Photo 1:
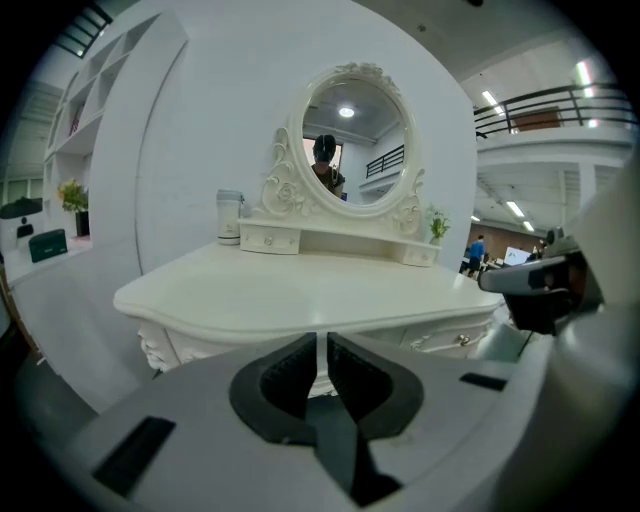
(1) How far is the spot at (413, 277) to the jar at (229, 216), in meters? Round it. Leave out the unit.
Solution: 0.60
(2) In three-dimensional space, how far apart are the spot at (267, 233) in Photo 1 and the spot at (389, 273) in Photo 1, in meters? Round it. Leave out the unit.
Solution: 0.36
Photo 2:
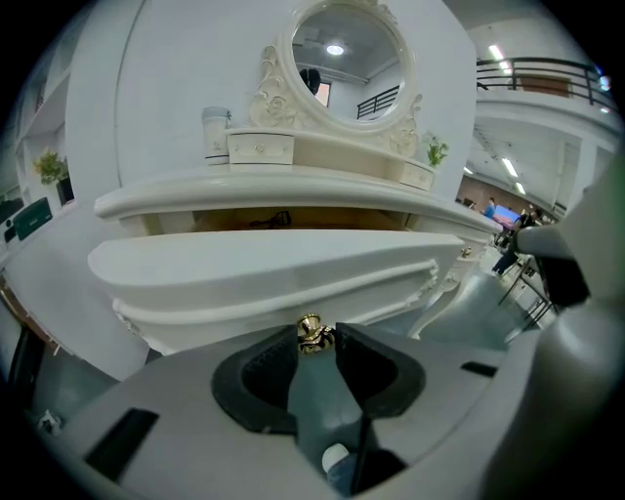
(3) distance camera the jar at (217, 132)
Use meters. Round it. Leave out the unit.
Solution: 0.32
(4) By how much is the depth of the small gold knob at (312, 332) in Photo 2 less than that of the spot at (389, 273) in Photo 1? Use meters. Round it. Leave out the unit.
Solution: 0.31
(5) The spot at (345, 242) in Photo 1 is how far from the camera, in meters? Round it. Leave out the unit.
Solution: 0.56
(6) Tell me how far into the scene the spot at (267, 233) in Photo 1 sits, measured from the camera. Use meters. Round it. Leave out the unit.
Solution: 0.40
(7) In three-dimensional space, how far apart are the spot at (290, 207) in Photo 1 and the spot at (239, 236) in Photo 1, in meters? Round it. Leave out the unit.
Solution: 0.20
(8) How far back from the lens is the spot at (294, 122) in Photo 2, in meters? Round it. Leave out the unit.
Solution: 0.39
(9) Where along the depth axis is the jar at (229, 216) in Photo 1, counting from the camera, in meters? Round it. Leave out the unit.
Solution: 0.43
